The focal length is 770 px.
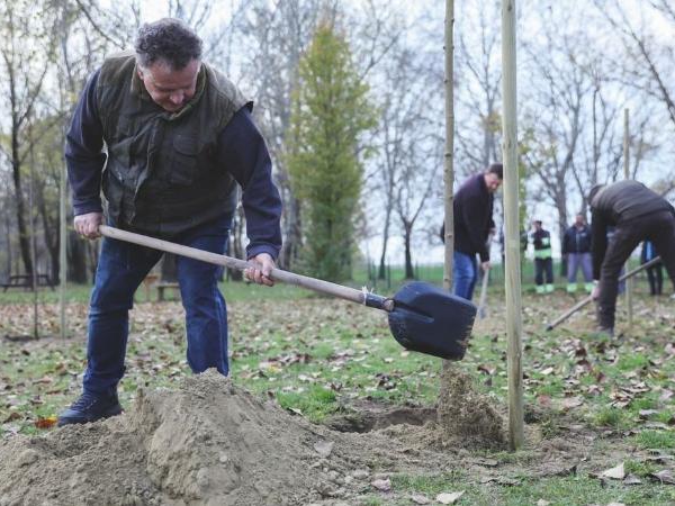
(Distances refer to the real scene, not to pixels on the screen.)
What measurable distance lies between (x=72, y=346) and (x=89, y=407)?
4.87 m

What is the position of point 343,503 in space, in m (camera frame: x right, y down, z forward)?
(0.02, 0.94, 2.90)

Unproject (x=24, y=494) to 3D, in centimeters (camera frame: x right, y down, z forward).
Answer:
(-114, 88, 281)

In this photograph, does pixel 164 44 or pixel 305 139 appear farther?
pixel 305 139

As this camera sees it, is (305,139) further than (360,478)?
Yes

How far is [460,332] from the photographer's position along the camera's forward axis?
354cm

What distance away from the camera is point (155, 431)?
10.0 feet

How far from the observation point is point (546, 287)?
18.5m

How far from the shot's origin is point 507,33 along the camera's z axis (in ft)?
11.8

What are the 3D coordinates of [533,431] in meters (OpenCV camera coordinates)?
(1.04, 0.94, 4.09)

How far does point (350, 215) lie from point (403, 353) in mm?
14429

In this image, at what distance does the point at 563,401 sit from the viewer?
4.93 m

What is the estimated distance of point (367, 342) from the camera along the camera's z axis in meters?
8.14

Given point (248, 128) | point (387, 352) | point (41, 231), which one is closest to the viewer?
point (248, 128)

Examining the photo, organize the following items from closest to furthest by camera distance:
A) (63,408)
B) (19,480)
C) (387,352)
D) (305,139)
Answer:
(19,480)
(63,408)
(387,352)
(305,139)

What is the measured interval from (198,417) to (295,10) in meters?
25.1

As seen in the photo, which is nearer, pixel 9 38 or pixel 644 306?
pixel 644 306

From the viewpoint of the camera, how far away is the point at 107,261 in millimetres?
4010

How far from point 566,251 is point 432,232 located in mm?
26089

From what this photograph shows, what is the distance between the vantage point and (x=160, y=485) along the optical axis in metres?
2.89

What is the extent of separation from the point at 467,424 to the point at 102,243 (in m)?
2.14

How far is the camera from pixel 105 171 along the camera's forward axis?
406 centimetres

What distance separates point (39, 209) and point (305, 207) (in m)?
13.7
